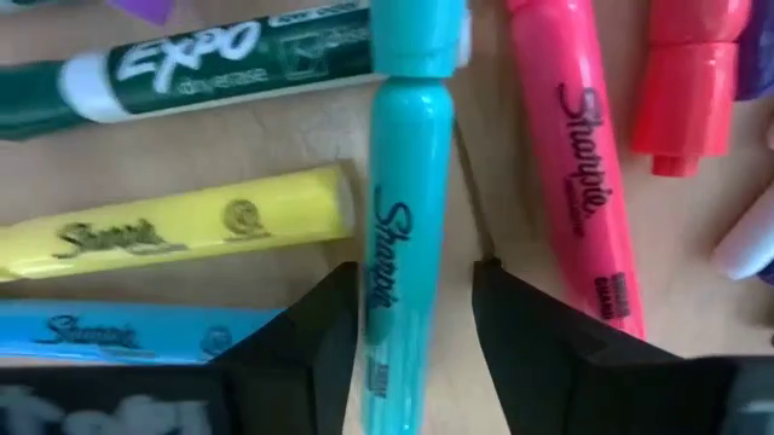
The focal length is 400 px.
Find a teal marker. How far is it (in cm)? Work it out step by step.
Position in the image: (296, 52)
Endpoints: (177, 35), (190, 110)
Size in pixels = sqrt((190 - 177)^2 + (110 - 35)^2) = 76 px
Actual size ≈ 1.6 cm
Depth = focal length * actual size / size in pixels = 400 * 1.6 / 76 = 8.4 cm
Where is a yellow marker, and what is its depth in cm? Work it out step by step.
Position in the image: (283, 210)
Endpoints: (169, 197), (179, 258)
Size in pixels = sqrt((179 - 169)^2 + (258 - 197)^2) = 62 px
Actual size ≈ 1.5 cm
Depth = focal length * actual size / size in pixels = 400 * 1.5 / 62 = 9.7 cm
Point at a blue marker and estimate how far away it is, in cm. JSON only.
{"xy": [415, 25], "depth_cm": 6.9}
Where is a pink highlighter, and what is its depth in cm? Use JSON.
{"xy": [552, 30], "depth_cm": 8.3}
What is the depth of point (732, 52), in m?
0.083
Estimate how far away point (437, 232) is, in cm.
8.5
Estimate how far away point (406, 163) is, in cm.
7.7
